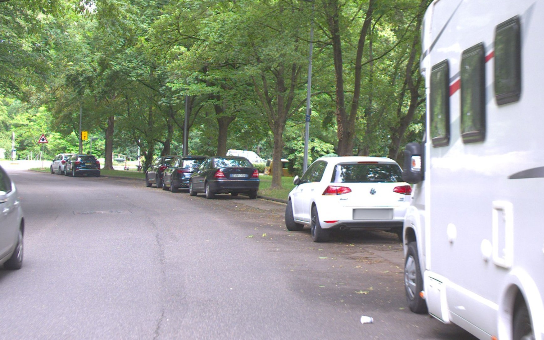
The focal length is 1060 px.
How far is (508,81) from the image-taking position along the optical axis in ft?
20.9

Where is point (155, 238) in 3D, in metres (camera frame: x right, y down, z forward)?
(-2.07, 1.22, 18.92)

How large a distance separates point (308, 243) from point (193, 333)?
9.22 meters

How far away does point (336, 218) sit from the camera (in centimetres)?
1766

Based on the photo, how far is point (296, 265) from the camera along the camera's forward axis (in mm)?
14430

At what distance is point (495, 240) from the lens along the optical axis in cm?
677

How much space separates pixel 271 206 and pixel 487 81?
2285 cm

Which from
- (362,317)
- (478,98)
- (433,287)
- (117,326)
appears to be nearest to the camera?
(478,98)

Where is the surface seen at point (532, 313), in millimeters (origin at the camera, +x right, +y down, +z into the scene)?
(1529, 837, 6263)

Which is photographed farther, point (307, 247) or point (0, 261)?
point (307, 247)

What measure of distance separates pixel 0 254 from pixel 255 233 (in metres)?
8.83

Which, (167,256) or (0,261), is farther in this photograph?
(167,256)

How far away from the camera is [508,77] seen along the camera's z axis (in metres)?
6.40

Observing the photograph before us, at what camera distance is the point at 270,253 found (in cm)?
1620

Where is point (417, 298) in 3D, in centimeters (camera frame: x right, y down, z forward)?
(137, 121, 1005)

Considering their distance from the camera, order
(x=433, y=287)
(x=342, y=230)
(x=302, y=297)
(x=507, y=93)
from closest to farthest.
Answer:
(x=507, y=93) < (x=433, y=287) < (x=302, y=297) < (x=342, y=230)

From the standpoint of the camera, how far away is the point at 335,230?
17.9m

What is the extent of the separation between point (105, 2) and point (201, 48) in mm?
5920

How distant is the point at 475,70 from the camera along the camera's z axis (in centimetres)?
716

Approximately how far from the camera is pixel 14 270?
13.5 m

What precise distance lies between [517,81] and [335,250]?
34.0ft

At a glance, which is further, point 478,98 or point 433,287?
point 433,287

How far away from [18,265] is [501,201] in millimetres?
9000
